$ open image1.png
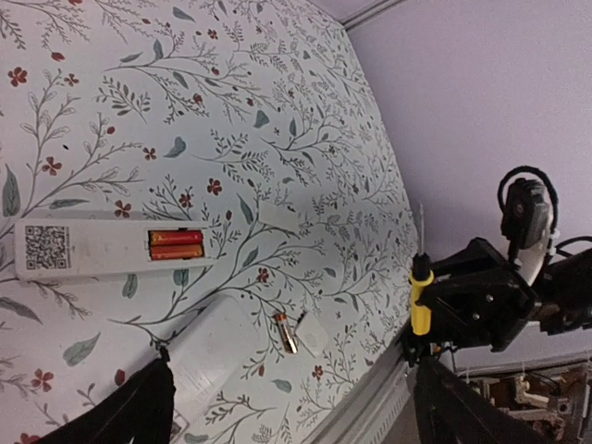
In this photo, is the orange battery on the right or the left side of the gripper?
left
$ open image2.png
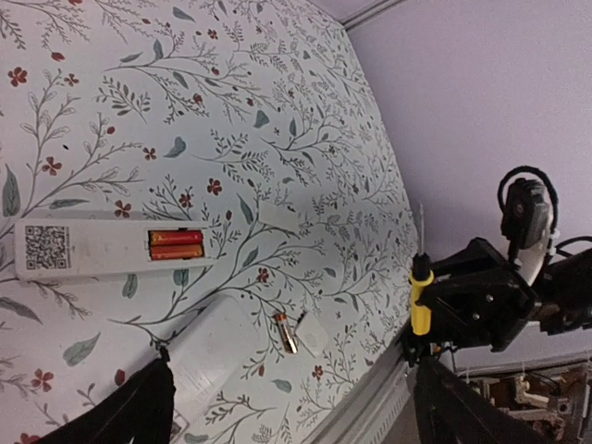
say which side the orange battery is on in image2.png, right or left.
left
